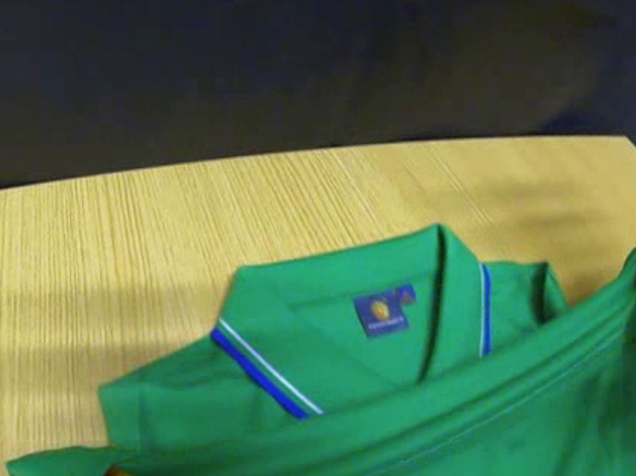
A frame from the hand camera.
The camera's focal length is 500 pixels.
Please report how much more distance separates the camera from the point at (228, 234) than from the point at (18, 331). 0.085 metres.
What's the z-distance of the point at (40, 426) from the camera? 0.193 metres.
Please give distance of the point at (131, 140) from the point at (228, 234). 0.096 metres.
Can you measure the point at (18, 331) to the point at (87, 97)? 0.164 metres.
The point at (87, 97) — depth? 0.254 metres.
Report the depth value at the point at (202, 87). 0.284 metres.
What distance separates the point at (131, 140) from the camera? 0.298 metres.
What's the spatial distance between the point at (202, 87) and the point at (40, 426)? 0.242 metres.
